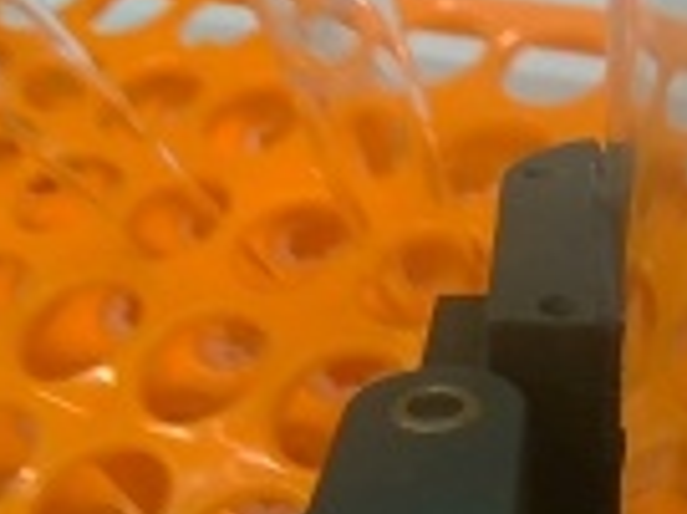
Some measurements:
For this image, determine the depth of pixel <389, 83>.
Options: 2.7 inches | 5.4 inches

5.4 inches

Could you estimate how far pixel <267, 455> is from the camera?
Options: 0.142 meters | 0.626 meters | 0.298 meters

0.142 meters

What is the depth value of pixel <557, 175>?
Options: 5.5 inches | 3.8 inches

3.8 inches

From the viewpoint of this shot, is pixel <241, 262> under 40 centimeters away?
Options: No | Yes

Yes

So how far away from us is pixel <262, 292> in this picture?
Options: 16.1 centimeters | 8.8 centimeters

16.1 centimeters

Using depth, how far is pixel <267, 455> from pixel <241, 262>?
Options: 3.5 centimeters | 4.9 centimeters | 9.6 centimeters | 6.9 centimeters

3.5 centimeters

